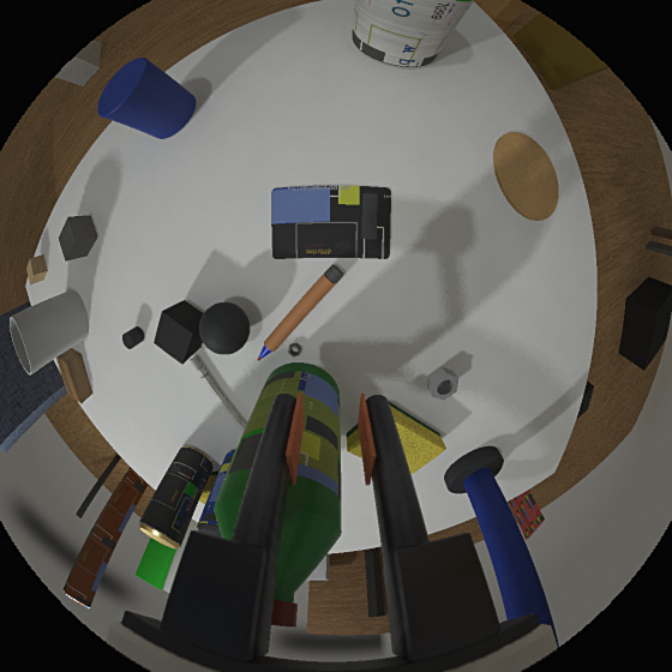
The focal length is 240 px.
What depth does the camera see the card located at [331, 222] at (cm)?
I'd say 15.6 centimeters.
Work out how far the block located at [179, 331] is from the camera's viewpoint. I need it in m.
Roughly 0.153 meters.
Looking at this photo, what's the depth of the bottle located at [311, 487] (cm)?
It's roughly 9.7 centimeters from the lens.
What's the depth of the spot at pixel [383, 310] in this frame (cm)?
About 18.1 centimeters.
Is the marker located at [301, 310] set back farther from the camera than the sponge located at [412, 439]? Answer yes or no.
no
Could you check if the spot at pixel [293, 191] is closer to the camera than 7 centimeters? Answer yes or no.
no
